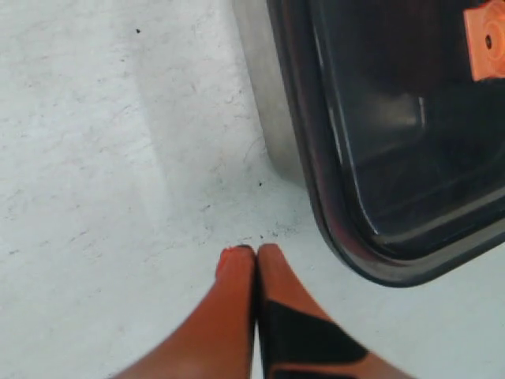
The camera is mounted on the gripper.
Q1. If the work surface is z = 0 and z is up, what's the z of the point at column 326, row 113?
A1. about 7 cm

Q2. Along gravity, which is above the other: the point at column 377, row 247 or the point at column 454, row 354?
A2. the point at column 377, row 247

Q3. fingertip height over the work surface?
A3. about 7 cm

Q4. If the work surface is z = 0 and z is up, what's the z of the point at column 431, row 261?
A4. about 7 cm

